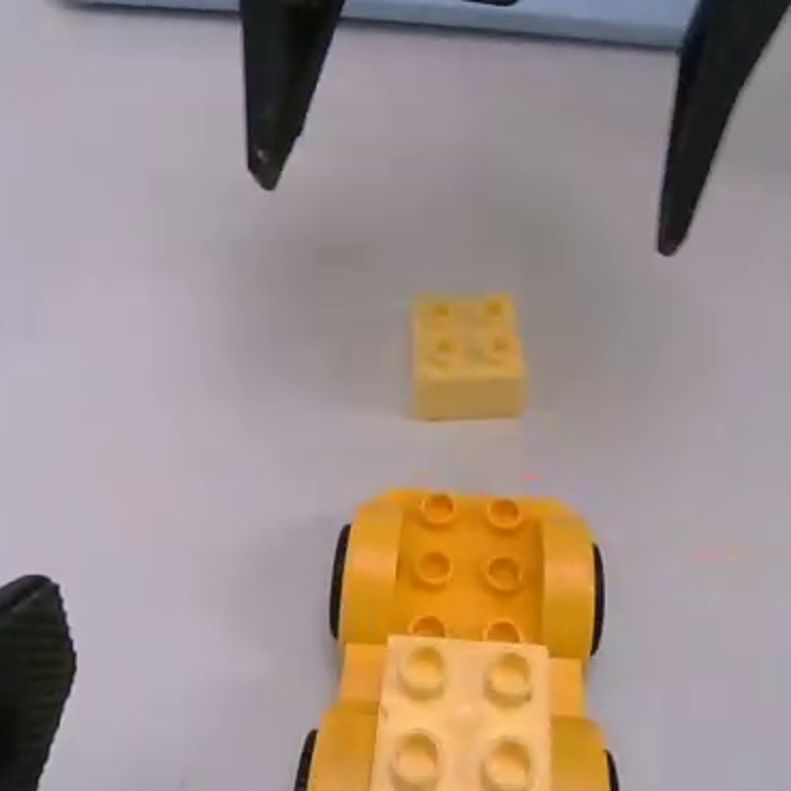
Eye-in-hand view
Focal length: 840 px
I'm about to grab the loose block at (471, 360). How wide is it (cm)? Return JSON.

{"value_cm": 3.4}

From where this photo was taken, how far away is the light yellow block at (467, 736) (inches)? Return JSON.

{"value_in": 5.9}

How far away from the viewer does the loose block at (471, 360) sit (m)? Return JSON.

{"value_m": 0.247}

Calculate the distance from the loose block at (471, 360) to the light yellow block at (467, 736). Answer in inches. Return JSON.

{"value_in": 4.6}

